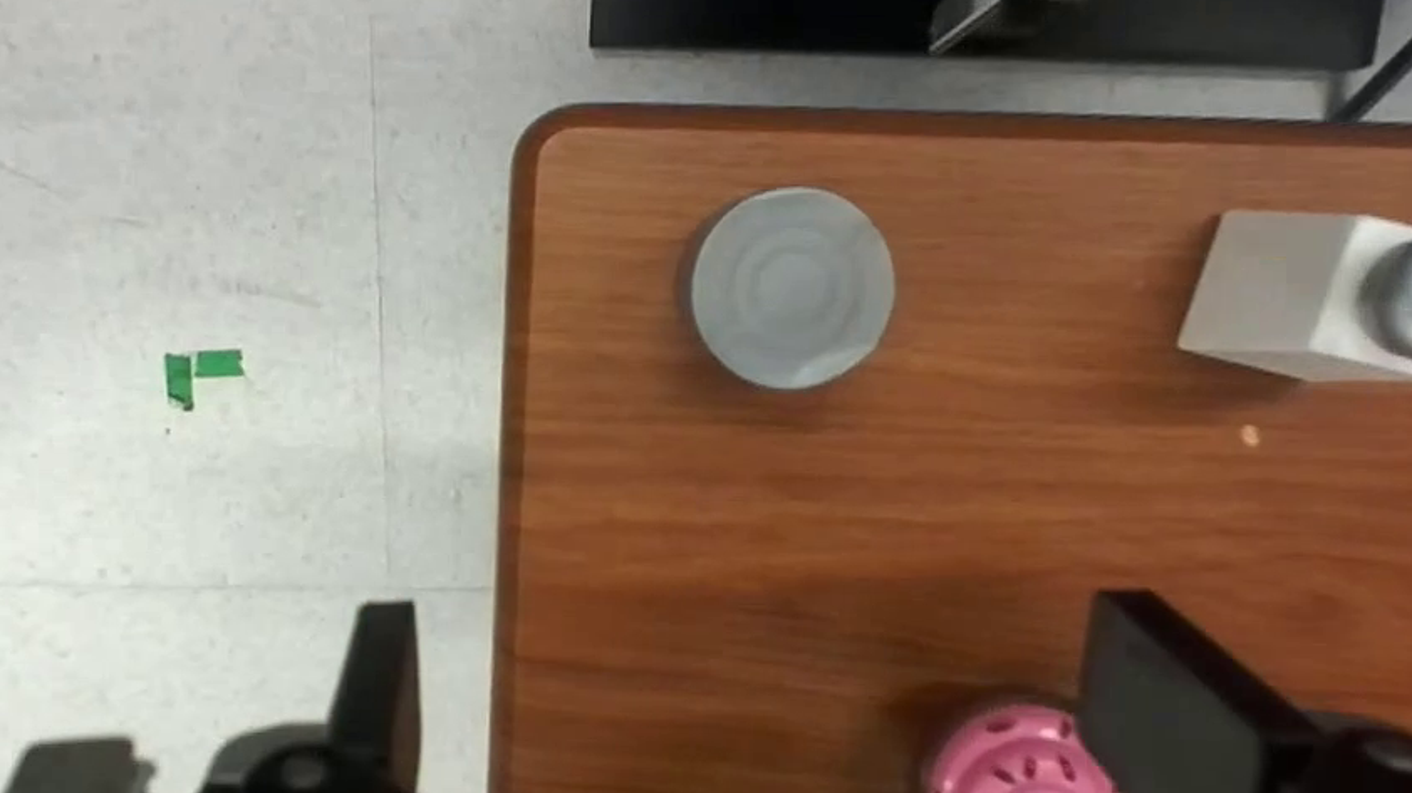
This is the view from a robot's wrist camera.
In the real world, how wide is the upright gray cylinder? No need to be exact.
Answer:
44mm
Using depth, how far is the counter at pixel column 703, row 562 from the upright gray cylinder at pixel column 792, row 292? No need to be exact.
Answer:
96mm
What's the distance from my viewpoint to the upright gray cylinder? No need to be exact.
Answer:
268mm
